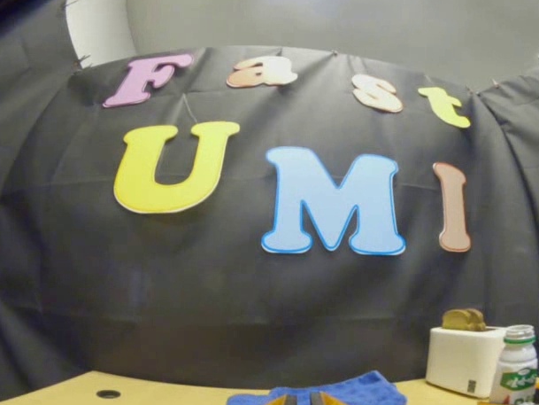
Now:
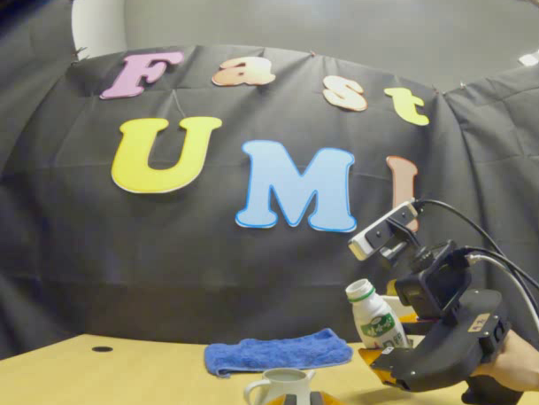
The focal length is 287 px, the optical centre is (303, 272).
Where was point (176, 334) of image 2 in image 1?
[195, 377]
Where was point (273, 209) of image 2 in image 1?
[306, 229]
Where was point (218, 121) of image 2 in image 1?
[235, 127]
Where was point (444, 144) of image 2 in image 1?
[488, 149]
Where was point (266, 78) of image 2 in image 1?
[287, 77]
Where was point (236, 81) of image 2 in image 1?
[254, 81]
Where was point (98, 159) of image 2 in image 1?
[99, 174]
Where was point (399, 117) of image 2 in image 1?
[438, 118]
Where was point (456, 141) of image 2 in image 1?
[499, 145]
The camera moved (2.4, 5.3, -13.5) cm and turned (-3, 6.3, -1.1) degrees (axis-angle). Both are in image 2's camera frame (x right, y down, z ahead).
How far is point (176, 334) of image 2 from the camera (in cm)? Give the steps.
Match in image 1: (195, 377)
Lens distortion: too large to triangulate
Estimated depth ~ 74.0 cm
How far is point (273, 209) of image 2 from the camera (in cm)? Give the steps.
Match in image 1: (306, 229)
Lens distortion: too large to triangulate
Estimated depth ~ 80.2 cm
